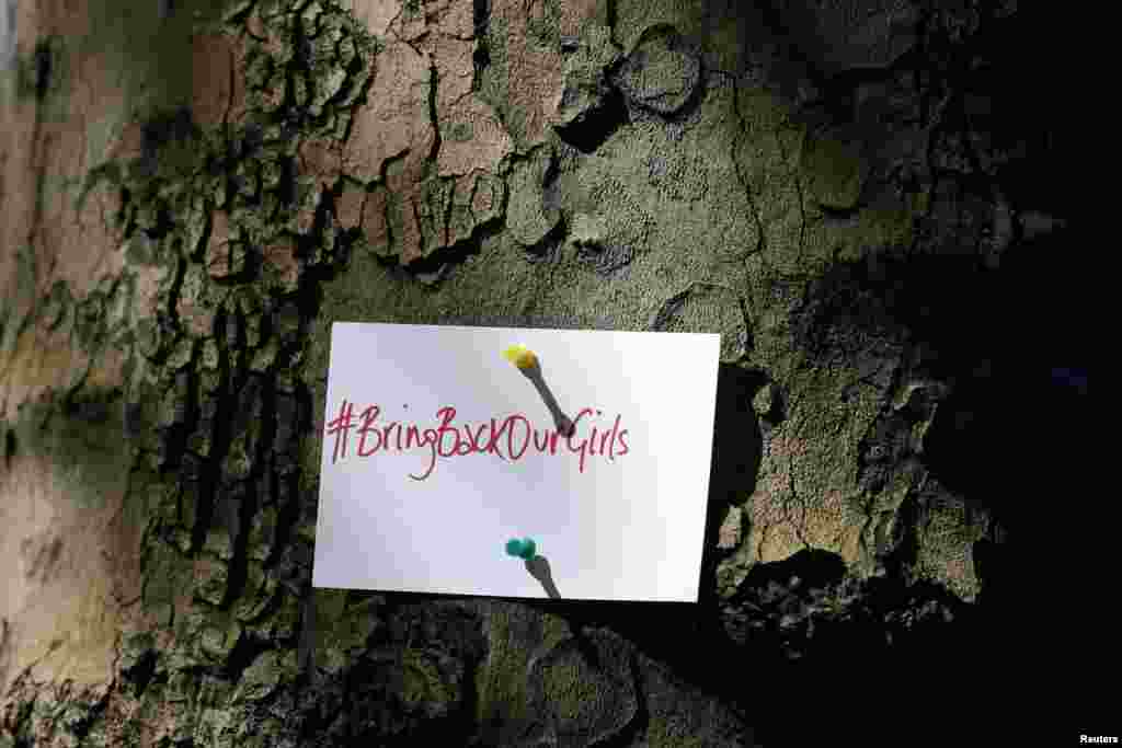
What is the depth value of the rectangular card? Tell me briefly.

Looks like 682 millimeters.

What is the distance between point (x=250, y=135) and the rectangular card at pixel (x=517, y=460), measured point to point? Tell me briefly.

Best guess: 165 millimeters.

How far does the camera sit from point (x=250, y=135)? Tell me briefly.

Maybe 697 millimeters.

How far is point (x=123, y=400) to point (x=348, y=449)? Tell me briefly.

Somewhere around 98 millimeters.

How far is point (x=123, y=400) from me, looking through this camera? Answer in a sentence.

The depth is 713 millimeters.

For this image, determine the depth of point (x=824, y=473). Tell me briefly.

Estimated at 654 millimeters.

